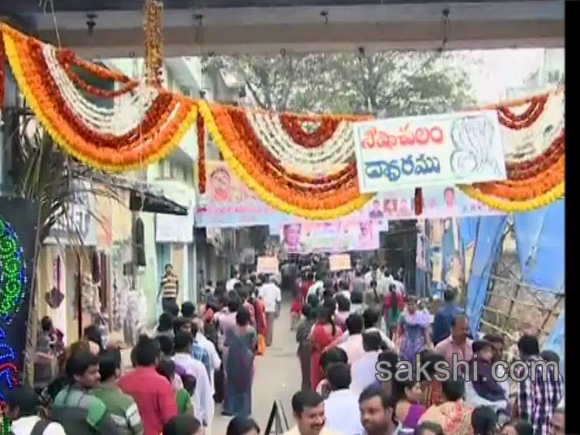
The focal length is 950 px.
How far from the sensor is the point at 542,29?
731 cm

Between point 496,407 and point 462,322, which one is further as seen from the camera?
point 462,322

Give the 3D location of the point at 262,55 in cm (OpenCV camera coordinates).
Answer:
(-22, -133, 777)

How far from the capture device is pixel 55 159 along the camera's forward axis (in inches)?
287

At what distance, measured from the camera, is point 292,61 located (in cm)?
2204

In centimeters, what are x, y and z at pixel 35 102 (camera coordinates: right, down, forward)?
(-128, -58, 473)

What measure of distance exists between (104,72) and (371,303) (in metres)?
13.8

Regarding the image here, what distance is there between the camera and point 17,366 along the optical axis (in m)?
5.45

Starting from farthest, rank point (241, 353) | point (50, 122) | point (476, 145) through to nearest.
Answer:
1. point (241, 353)
2. point (476, 145)
3. point (50, 122)

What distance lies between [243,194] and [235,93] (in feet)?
72.6

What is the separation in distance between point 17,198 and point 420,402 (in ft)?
8.94

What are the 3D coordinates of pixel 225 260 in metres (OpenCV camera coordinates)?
(-2.47, 1.66, 36.49)

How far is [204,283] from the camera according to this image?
29905mm

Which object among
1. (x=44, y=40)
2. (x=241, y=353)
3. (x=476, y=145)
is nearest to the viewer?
(x=476, y=145)

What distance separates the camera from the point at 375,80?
74.9 feet

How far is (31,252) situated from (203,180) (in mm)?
1188

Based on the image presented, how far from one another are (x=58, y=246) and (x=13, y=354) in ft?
17.1

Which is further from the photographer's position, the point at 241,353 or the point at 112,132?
the point at 241,353

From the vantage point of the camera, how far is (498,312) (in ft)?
37.1

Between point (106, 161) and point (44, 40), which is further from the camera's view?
point (44, 40)

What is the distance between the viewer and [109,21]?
7119 mm

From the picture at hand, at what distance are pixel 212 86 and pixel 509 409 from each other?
25014mm

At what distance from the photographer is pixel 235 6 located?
6.81m
